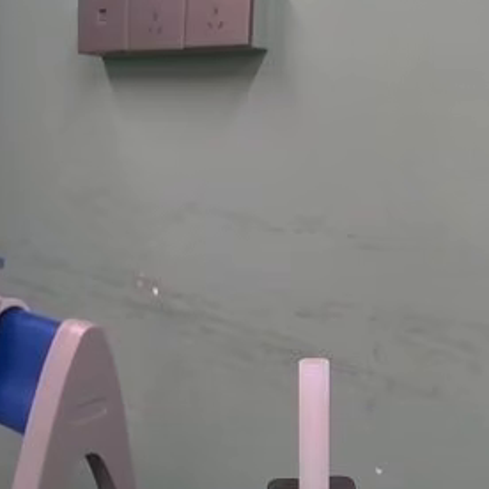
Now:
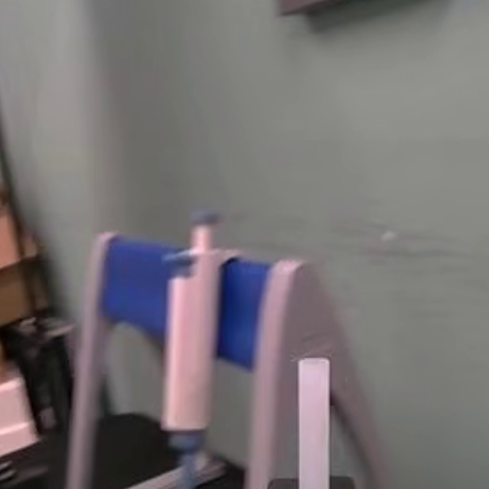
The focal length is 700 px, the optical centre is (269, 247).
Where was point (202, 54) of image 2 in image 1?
out of view
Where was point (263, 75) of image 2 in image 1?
[48, 106]
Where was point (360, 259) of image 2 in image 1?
[121, 311]
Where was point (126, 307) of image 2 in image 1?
out of view
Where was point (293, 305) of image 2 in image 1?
[78, 367]
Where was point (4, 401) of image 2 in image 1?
out of view
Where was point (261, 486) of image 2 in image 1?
out of view
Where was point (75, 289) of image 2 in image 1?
out of view
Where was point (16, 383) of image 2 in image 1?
out of view
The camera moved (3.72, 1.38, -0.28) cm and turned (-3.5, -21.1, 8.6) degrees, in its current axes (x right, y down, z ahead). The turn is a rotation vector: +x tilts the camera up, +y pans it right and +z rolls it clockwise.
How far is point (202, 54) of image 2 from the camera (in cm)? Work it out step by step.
Same point in image 1: out of view, so can't triangulate
Depth ≈ 109.3 cm
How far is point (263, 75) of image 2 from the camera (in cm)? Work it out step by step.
Same point in image 1: (48, 106)
Lens distortion: small
With the camera's turn undone = (48, 106) rotated by (3.5, 21.1, -8.6) degrees = (290, 83)
Parallax in x = 290 − 263 = 27 px
Pixels from centre = 290 − 269 = 21 px
Depth = (focal length × move right − pixels from centre × move ahead) / parallax = (700 × 3.72 − 21 × (-0.28)) / 27 = (2604 − (-5.88)) / 27 = 2609.88 / 27 = 96.7 cm
